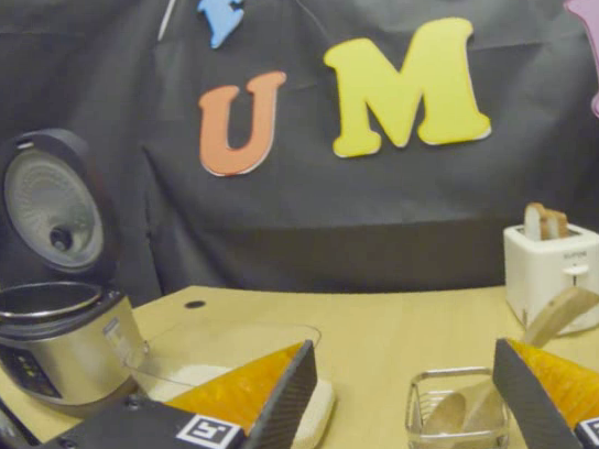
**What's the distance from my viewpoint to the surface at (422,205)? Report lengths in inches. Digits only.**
27.5

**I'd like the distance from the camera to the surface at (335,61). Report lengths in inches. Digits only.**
29.9

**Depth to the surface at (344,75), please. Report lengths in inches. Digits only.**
29.6

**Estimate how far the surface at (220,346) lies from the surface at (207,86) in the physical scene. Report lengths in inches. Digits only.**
32.0

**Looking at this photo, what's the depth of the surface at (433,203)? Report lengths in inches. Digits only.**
27.0

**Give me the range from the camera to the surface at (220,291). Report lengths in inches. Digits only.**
40.3

